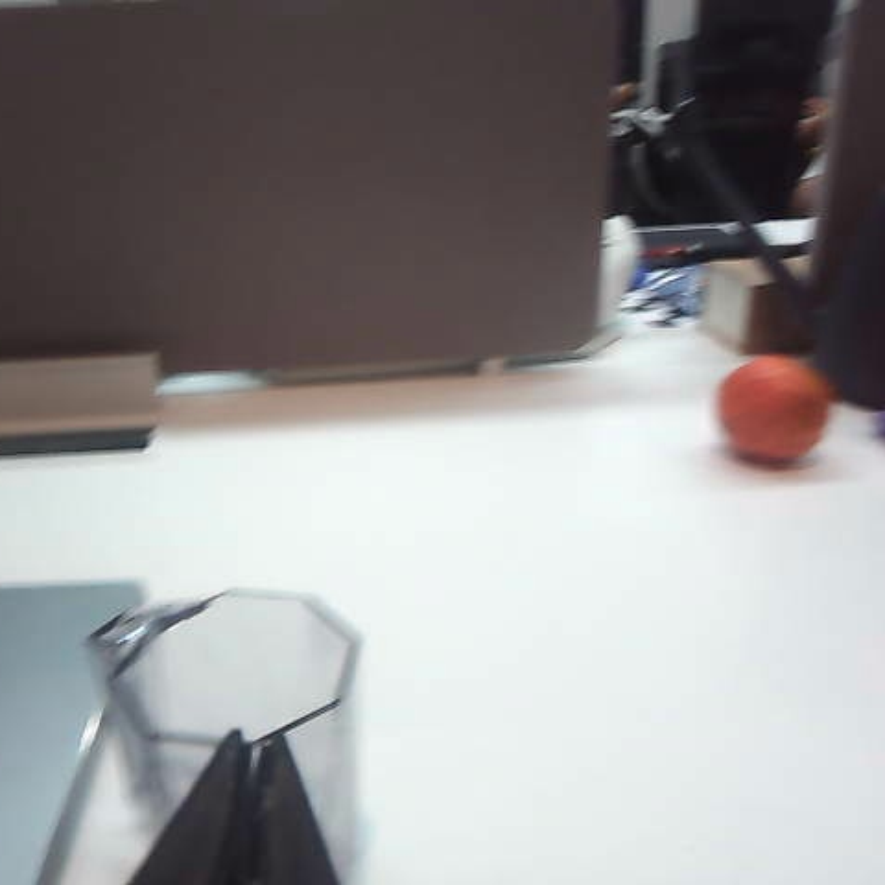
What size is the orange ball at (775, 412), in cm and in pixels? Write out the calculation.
True size ≈ 8.4 cm
Edge pixels: (775, 354), (775, 467)
Apparent size = 467 - 354 = 113 px
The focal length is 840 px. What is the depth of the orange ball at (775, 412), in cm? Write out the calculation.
Distance = focal length × true size / apparent size = 840 × 8.4 / 113 = 62.4 cm
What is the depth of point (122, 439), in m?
0.711
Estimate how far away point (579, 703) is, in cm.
39.5
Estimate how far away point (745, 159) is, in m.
3.338
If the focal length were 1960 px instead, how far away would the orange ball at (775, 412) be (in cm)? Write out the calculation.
Distance = focal length × true size / apparent size = 1960 × 8.4 / 113 = 145.7 cm
